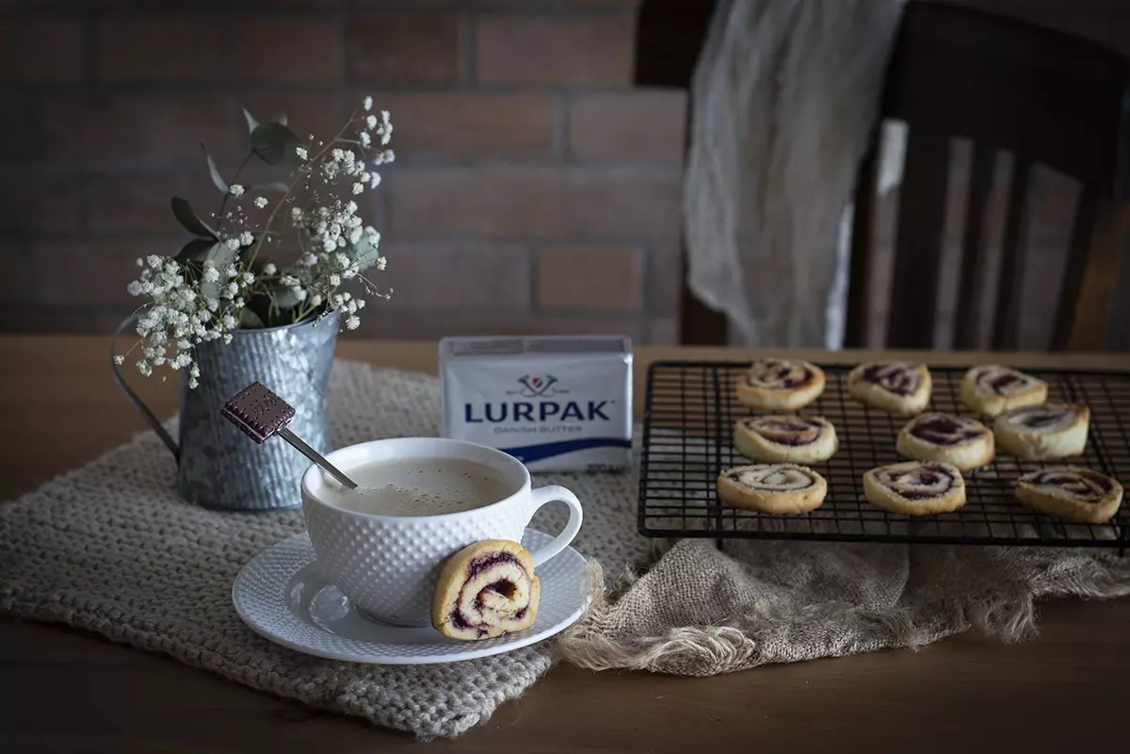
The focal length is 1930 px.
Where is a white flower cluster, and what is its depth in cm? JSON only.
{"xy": [271, 283], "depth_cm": 98.9}
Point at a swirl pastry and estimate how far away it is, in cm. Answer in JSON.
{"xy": [772, 487], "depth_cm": 95.3}
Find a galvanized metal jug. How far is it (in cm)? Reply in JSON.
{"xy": [221, 441], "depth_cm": 98.1}
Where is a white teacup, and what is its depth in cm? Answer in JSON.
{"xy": [417, 542], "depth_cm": 82.0}
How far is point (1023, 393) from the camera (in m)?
1.092
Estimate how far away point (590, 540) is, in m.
0.957
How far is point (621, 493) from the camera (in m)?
1.023
